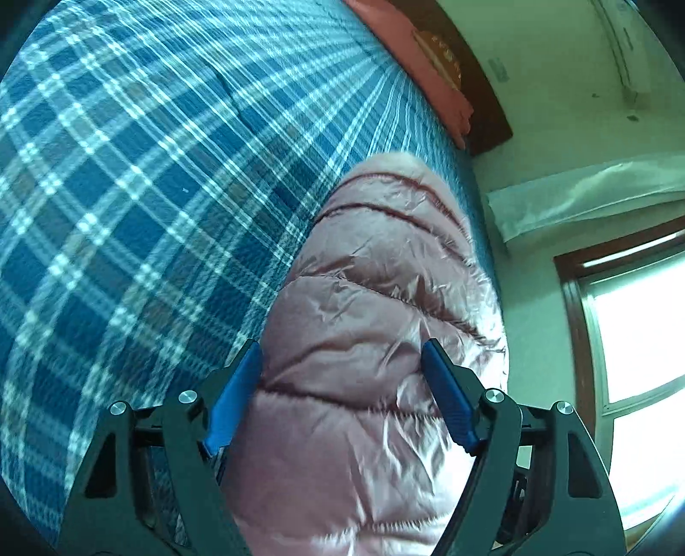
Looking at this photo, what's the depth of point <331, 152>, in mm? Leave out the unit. 239
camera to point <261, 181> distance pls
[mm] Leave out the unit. 167
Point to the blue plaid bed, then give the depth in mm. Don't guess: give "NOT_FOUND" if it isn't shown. <128, 170>, 90 mm
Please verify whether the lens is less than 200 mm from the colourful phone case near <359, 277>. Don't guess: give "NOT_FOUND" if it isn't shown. NOT_FOUND
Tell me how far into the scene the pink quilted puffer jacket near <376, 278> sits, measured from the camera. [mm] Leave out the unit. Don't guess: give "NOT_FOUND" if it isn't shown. 119
